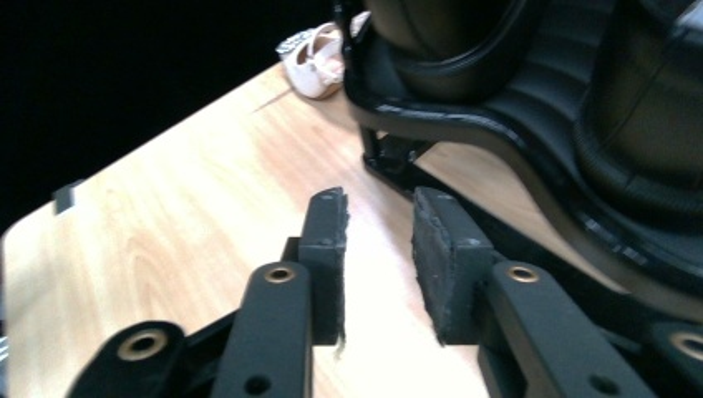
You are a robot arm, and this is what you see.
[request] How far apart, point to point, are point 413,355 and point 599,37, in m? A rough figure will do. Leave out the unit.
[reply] 0.21
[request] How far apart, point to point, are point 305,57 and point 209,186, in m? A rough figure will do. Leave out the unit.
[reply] 0.19
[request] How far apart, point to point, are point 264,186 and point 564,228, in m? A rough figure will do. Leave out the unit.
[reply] 0.27
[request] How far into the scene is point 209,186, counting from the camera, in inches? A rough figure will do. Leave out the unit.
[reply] 15
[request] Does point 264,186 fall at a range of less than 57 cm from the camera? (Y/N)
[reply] Y.
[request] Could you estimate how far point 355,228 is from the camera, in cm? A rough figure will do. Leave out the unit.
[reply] 31
